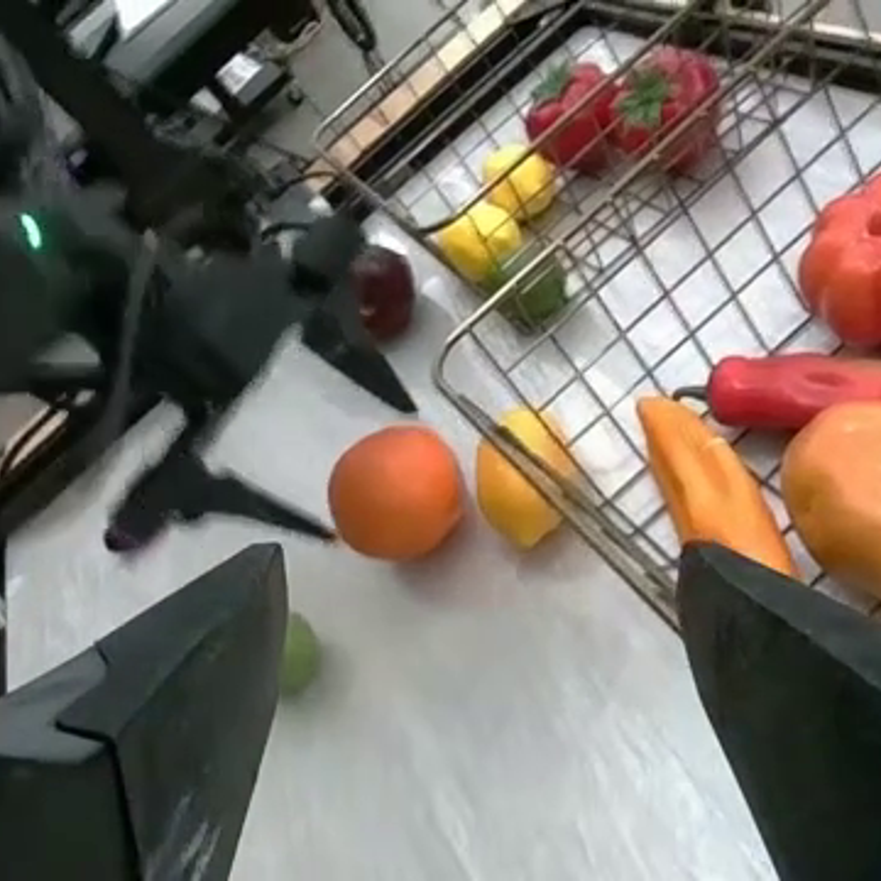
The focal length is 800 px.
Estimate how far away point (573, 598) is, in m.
0.395
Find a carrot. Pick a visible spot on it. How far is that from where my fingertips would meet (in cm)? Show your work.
Where the fingertips would meet: at (484, 579), depth ≈ 10.9 cm
Carrot: at (710, 493), depth ≈ 34.3 cm
Ahead = object depth - fingertip depth = 34.3 - 10.9 = 23.4 cm
Right of the fingertips ≈ 12.1 cm
Down from the fingertips ≈ 0.3 cm
Distance = √(ahead² + right² + down²) = √(23.4² + 12.1² + 0.3²) = 26.3 cm
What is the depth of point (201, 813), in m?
0.076
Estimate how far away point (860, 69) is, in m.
0.479
